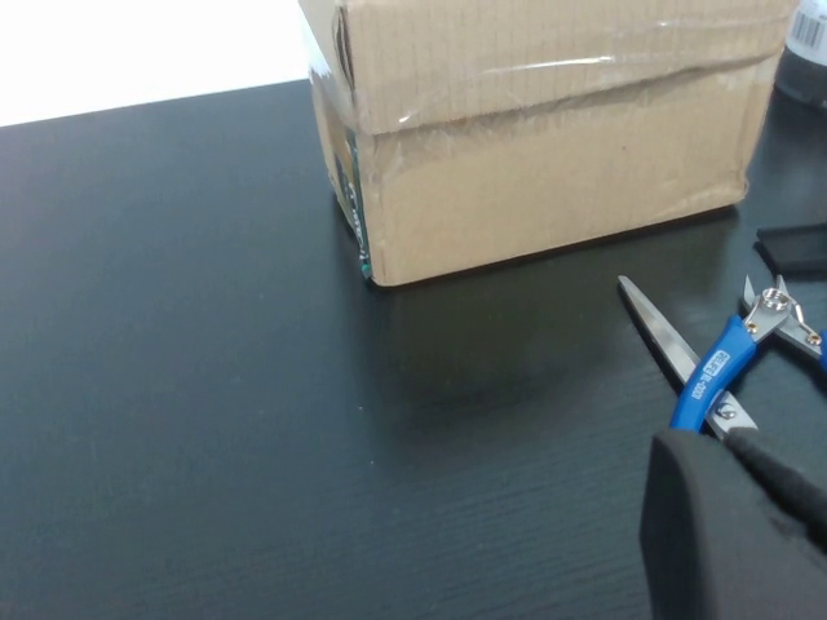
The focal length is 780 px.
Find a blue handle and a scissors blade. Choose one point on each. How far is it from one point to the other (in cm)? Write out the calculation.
Blue handle: at (730, 354), depth ≈ 30.0 cm
Scissors blade: at (669, 342), depth ≈ 31.9 cm
Gap across the image ≈ 1.7 cm
Depth gap = 31.9 − 30.0 = 1.9 cm
Straight-line distance = √(gap across the image² + depth gap²) = √(1.7² + 1.9²) = 2.5 cm
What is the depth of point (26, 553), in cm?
26.7
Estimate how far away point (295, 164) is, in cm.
45.8
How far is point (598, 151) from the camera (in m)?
0.34
